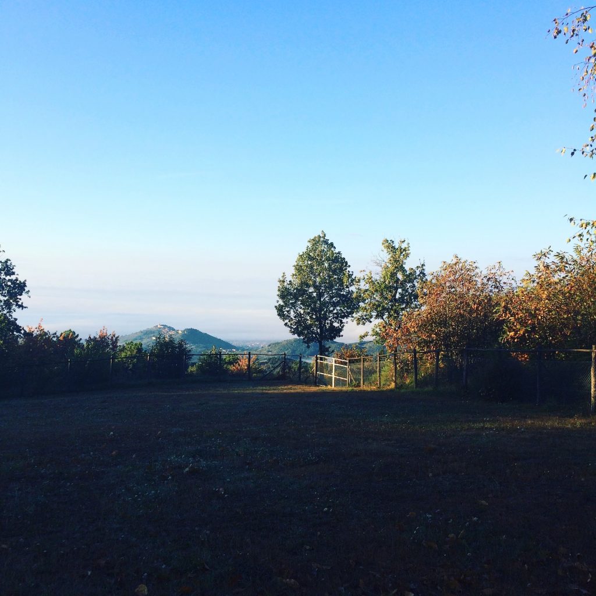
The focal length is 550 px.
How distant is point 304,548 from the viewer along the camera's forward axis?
634cm

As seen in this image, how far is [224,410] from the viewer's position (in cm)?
2039

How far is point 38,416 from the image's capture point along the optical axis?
19812mm

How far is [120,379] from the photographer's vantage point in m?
34.7

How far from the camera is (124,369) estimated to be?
3556 centimetres

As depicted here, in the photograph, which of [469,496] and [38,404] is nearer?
[469,496]

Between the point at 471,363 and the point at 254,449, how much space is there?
14.6 metres

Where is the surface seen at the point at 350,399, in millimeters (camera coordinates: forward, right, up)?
(23984, 2251, -4390)

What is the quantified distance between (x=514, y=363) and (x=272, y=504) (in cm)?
1569

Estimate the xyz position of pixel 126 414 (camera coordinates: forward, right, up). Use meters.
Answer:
(19.70, -6.09, -4.14)

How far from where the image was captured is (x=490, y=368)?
21531 millimetres

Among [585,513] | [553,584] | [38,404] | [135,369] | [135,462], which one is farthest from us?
[135,369]

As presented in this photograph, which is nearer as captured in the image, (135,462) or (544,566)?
(544,566)

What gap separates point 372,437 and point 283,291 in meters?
47.3

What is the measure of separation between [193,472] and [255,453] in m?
1.92

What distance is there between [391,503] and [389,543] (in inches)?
65.2

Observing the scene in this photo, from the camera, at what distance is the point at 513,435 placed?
13391 mm

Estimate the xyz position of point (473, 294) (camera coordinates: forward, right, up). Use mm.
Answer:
(31328, 9907, 214)

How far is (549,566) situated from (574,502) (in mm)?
2363

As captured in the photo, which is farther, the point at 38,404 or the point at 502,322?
the point at 502,322

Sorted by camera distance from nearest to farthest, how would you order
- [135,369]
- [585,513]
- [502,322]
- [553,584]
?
1. [553,584]
2. [585,513]
3. [502,322]
4. [135,369]

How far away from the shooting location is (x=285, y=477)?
9562mm

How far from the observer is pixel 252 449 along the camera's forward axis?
12195 mm
